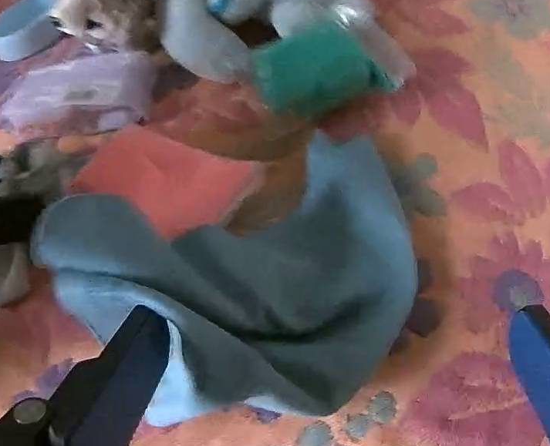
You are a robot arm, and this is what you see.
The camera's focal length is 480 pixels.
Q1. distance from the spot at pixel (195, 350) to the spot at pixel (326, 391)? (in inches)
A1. Around 1.6 inches, point to point.

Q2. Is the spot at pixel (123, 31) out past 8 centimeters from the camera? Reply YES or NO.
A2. YES.

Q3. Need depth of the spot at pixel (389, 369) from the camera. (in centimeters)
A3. 13.4 centimeters, roughly.

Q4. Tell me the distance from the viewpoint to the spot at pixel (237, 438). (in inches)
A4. The camera is 5.1 inches from the spot at pixel (237, 438).

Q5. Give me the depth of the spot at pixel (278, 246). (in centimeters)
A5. 15.0 centimeters from the camera.

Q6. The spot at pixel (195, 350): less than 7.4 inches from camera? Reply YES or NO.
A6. YES.

